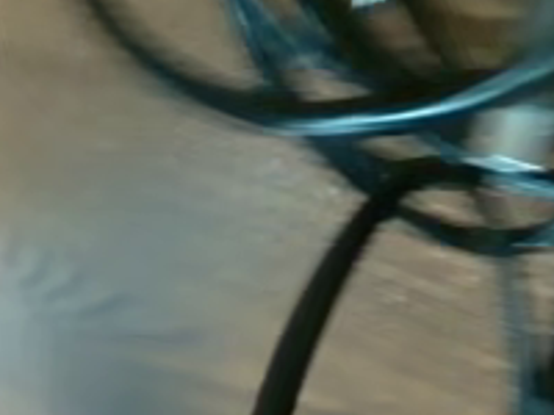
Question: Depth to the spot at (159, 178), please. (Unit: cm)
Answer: 27.6

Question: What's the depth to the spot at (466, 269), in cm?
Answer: 19.0

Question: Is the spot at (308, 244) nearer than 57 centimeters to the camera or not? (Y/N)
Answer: Y.

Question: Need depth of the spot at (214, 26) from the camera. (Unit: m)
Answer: 0.224

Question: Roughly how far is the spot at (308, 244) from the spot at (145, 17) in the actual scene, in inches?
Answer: 3.0

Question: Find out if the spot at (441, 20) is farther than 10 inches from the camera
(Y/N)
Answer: N.

